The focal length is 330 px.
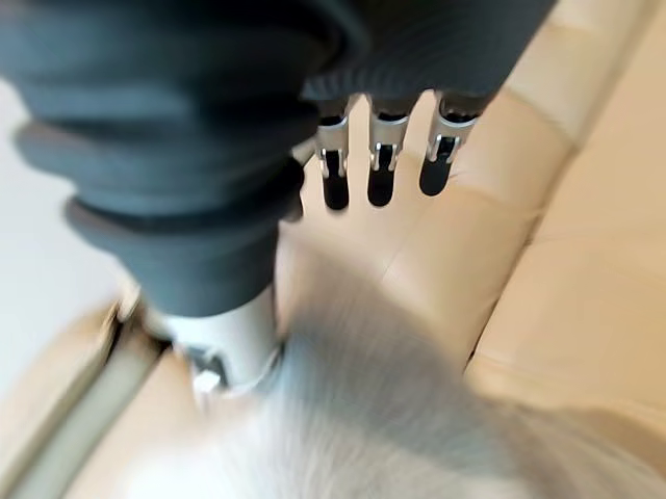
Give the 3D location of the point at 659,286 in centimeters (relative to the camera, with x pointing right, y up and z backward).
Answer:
(36.4, -2.3, -34.5)

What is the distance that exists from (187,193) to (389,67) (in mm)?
48

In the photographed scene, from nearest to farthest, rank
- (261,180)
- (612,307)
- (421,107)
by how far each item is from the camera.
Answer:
(261,180), (612,307), (421,107)

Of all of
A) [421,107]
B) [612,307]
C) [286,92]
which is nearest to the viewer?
[286,92]

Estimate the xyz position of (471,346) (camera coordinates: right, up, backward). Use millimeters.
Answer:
(220, -117, -468)

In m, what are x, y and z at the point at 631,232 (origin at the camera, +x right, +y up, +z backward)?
(0.389, 0.040, -0.405)

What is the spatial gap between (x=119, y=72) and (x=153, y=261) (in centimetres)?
6.1

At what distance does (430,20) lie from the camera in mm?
57

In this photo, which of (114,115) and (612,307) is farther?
(612,307)

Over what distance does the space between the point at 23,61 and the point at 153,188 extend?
0.034 metres

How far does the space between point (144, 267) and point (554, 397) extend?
1.396ft

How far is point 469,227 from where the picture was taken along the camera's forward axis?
511mm

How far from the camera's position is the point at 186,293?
0.429ft

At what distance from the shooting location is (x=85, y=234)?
0.101 m

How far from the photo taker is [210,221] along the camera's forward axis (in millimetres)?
99

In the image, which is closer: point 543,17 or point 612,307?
point 543,17

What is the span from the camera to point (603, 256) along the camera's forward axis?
0.415 meters

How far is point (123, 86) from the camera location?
0.066 m

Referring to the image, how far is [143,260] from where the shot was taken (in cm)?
11.0

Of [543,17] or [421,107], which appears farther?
[421,107]

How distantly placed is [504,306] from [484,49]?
50.1 cm

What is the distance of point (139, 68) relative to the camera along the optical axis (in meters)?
0.063

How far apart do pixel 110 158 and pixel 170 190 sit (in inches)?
0.58
